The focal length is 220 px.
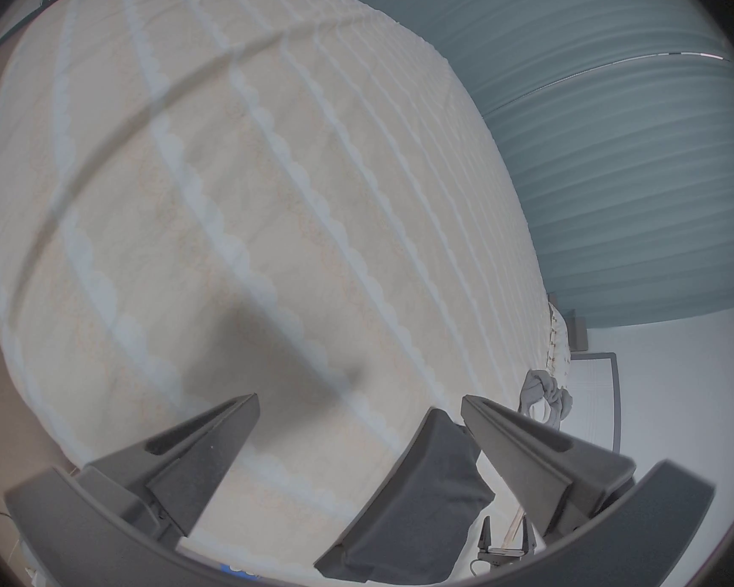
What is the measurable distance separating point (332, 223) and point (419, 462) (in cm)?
23.7

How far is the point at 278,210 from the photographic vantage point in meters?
0.141

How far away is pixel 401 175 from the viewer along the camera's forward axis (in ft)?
0.795

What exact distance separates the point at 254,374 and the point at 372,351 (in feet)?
0.315

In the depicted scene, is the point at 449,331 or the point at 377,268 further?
the point at 449,331

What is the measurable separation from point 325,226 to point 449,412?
0.849ft

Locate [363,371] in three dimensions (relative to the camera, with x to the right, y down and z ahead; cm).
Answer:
(-0.3, 6.3, 17.2)

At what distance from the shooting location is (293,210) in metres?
0.149

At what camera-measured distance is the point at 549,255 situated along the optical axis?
124.8cm

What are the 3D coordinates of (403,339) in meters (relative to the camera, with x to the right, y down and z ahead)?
(0.035, 0.044, 0.207)

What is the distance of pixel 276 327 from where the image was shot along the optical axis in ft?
0.430

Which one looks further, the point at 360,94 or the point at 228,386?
the point at 360,94

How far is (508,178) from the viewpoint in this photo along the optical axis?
873mm

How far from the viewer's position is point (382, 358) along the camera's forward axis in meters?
0.187

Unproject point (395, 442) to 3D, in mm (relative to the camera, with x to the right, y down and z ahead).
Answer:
(28, 142, 185)

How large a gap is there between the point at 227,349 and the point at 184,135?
0.143 m

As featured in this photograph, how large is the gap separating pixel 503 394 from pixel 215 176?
1.854 feet

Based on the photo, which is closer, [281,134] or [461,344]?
[281,134]

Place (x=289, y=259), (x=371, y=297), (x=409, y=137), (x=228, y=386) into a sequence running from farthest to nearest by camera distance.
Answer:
(x=409, y=137) > (x=371, y=297) > (x=289, y=259) > (x=228, y=386)

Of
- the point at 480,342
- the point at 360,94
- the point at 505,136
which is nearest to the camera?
the point at 360,94

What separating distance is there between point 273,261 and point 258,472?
13.7 centimetres

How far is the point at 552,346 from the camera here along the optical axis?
96.6 centimetres

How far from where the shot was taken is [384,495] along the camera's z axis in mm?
157
